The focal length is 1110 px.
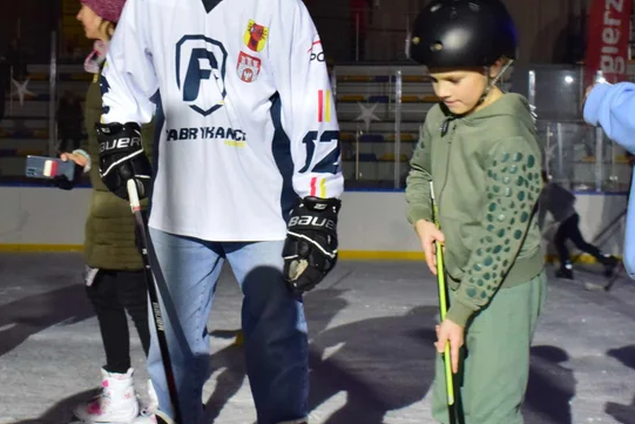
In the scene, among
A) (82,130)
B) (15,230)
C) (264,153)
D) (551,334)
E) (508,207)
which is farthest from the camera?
(82,130)

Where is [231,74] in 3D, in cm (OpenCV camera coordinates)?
(-21, -34, 270)

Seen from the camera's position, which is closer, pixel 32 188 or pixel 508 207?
pixel 508 207

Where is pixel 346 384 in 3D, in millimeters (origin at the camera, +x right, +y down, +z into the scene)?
(116, 681, 4412)

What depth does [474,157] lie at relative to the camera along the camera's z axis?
2.46 meters

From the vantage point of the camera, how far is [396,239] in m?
11.5

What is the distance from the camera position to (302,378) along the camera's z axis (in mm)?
2861

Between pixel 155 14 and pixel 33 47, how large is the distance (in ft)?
55.4

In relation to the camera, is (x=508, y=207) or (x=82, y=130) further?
(x=82, y=130)

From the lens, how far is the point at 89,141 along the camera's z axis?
3734 millimetres

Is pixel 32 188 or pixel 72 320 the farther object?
pixel 32 188

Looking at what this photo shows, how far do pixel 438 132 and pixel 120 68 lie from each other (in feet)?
2.70

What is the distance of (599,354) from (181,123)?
3.16 m

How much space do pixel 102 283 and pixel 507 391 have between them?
1641mm

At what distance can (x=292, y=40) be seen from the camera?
2.73 metres

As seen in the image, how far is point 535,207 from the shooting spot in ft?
7.96

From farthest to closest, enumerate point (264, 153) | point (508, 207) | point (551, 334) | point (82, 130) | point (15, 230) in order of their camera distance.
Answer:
point (82, 130) → point (15, 230) → point (551, 334) → point (264, 153) → point (508, 207)

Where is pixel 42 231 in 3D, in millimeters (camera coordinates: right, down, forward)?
(-2844, 204, 11515)

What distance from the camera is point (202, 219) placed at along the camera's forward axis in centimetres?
275

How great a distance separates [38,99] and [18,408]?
36.9 feet

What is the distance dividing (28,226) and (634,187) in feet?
33.8

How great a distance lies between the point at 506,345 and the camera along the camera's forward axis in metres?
2.44

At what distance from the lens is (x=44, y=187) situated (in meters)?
11.6
